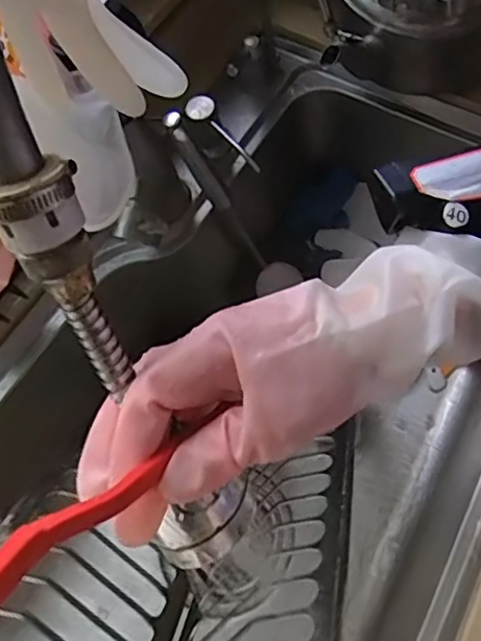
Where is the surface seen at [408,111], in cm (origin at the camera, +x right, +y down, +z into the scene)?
(18.3, -22.9, 61.5)

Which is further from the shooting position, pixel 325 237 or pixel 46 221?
pixel 325 237

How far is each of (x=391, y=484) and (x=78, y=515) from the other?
50.8 cm

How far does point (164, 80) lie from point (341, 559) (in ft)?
1.02

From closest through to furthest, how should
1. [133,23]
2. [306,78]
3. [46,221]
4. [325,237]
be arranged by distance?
[46,221]
[133,23]
[306,78]
[325,237]

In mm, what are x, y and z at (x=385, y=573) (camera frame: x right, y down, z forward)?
(153, 256, 663)

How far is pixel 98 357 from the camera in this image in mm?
270

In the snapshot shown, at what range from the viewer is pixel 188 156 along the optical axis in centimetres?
51.3

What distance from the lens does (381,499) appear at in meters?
0.68

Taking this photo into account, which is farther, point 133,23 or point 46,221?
point 133,23

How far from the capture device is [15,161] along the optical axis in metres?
0.21

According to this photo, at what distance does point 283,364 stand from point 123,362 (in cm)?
7.0

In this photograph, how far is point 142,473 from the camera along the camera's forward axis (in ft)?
0.86

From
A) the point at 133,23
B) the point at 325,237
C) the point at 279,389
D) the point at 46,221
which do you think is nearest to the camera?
the point at 46,221

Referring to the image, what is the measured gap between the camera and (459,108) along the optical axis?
1.901 feet

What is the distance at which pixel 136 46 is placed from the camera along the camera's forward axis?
28.4 cm

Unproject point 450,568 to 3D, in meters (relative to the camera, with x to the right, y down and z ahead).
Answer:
(0.159, 0.183, 0.473)

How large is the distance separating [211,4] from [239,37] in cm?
4.4

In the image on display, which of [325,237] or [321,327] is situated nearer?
[321,327]

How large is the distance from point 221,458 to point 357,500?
1.509 ft

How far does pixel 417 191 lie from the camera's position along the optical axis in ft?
0.89

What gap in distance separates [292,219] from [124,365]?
584 mm

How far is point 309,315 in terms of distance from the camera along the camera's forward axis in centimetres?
26.2
